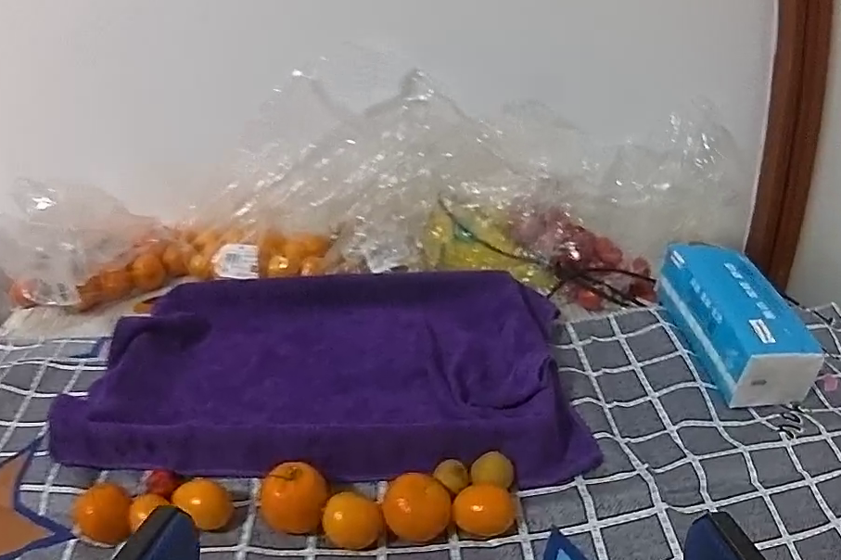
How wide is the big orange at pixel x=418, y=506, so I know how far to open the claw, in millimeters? 40 millimeters.
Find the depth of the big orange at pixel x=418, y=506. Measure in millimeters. 316 millimeters.
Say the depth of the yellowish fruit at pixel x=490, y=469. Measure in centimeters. 34.4 centimeters.
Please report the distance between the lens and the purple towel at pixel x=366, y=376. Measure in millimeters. 449 millimeters.
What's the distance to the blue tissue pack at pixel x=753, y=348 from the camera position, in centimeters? 37.6 centimeters.
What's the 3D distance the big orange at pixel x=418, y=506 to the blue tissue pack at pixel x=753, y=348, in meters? 0.264 meters.
